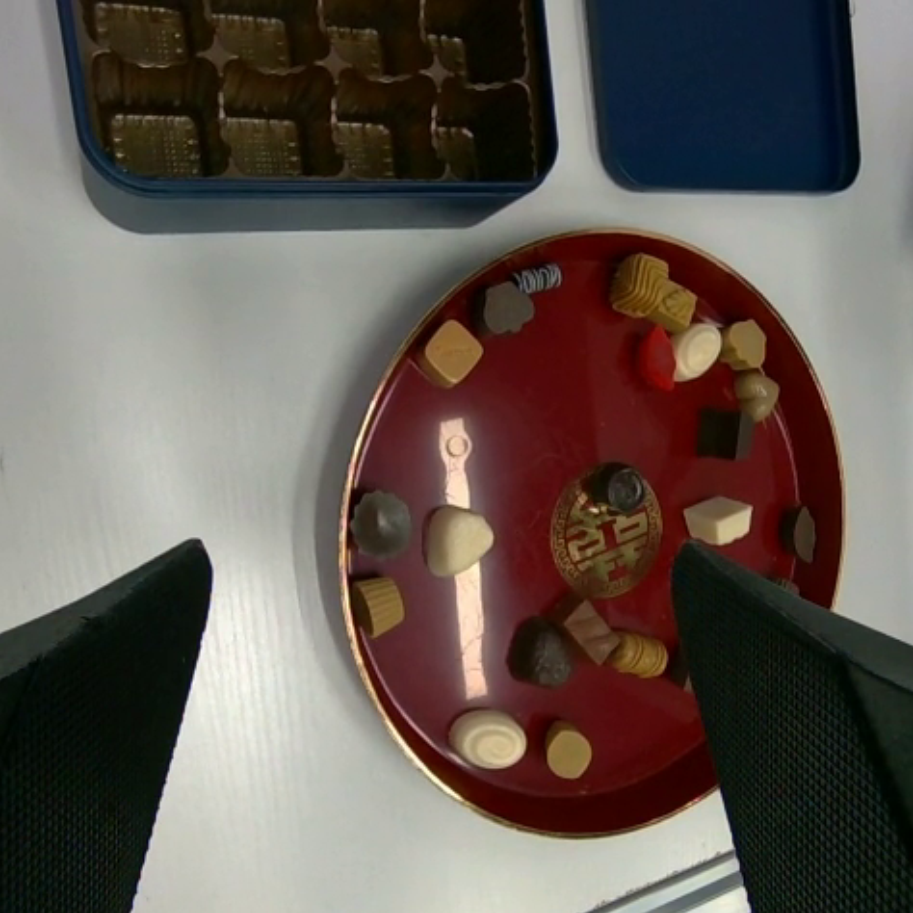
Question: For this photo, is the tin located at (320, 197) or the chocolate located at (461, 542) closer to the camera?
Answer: The tin.

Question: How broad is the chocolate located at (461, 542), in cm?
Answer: 3.2 centimetres.

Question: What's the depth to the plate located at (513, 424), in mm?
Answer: 372 millimetres.

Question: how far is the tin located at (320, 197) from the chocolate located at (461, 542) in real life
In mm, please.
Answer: 158 millimetres.

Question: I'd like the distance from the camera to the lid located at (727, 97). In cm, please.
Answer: 42.5 centimetres.

